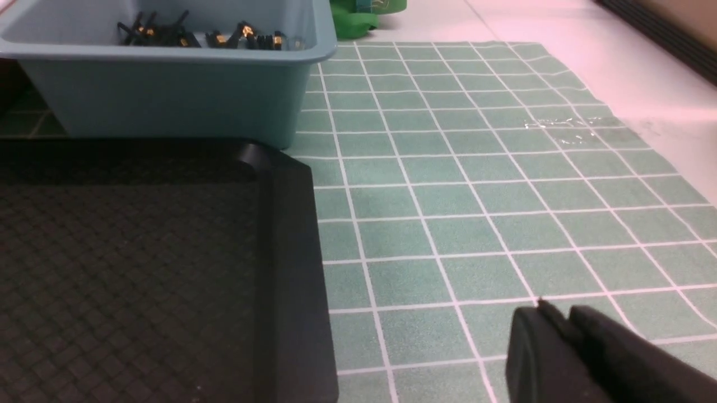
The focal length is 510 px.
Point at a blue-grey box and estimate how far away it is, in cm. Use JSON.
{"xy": [168, 95], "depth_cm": 36.5}
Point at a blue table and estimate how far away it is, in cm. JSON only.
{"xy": [476, 196], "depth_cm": 38.8}
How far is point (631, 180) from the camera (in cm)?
42.3
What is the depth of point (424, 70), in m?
0.563
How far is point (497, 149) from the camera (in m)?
0.444
